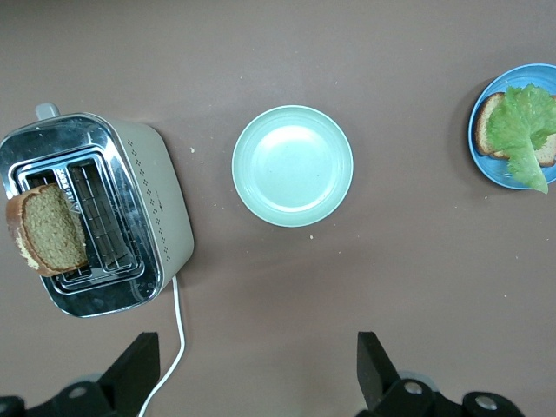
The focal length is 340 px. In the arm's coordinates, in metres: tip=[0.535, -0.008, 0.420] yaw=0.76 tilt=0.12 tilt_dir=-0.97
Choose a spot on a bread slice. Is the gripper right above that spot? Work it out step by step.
Bread slice: at (47, 232)
Spot straight below the gripper: (279, 199)
Error right in the image ≈ -0.262 m
Error up in the image ≈ -0.002 m
Image right, in the arm's axes = (cos(yaw), sin(yaw)) = (cos(0.76), sin(0.76)) = (0.725, 0.689)
Image up, in the arm's axes = (-sin(yaw), cos(yaw)) = (-0.689, 0.725)
Move = error right * image right + error up * image up = -0.262 * (0.725, 0.689) + (-0.002) * (-0.689, 0.725) = (-0.189, -0.182) m
New position = tip + move = (0.535, -0.008) + (-0.189, -0.182) = (0.346, -0.190) m
Distance to move = sqrt((-0.189)^2 + (-0.182)^2) = 0.262 m
Lined up (within 0.02 m)? 0.262 >= 0.02, so no
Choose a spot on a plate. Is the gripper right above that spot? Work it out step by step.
Plate: at (292, 160)
Spot straight below the gripper: (279, 199)
Error right in the image ≈ 0.023 m
Error up in the image ≈ 0.065 m
Image right, in the arm's axes = (cos(yaw), sin(yaw)) = (cos(0.76), sin(0.76)) = (0.725, 0.689)
Image up, in the arm's axes = (-sin(yaw), cos(yaw)) = (-0.689, 0.725)
Move = error right * image right + error up * image up = 0.023 * (0.725, 0.689) + 0.065 * (-0.689, 0.725) = (-0.028, 0.063) m
New position = tip + move = (0.535, -0.008) + (-0.028, 0.063) = (0.507, 0.055) m
Distance to move = sqrt((-0.028)^2 + 0.063^2) = 0.069 m
Lined up (within 0.02 m)? 0.069 >= 0.02, so no
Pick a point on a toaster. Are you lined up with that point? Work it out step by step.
Toaster: at (110, 165)
Spot straight below the gripper: (279, 199)
Error right in the image ≈ -0.192 m
Error up in the image ≈ 0.072 m
Image right, in the arm's axes = (cos(yaw), sin(yaw)) = (cos(0.76), sin(0.76)) = (0.725, 0.689)
Image up, in the arm's axes = (-sin(yaw), cos(yaw)) = (-0.689, 0.725)
Move = error right * image right + error up * image up = -0.192 * (0.725, 0.689) + 0.072 * (-0.689, 0.725) = (-0.189, -0.080) m
New position = tip + move = (0.535, -0.008) + (-0.189, -0.080) = (0.346, -0.088) m
Distance to move = sqrt((-0.189)^2 + (-0.080)^2) = 0.205 m
Lined up (within 0.02 m)? 0.205 >= 0.02, so no
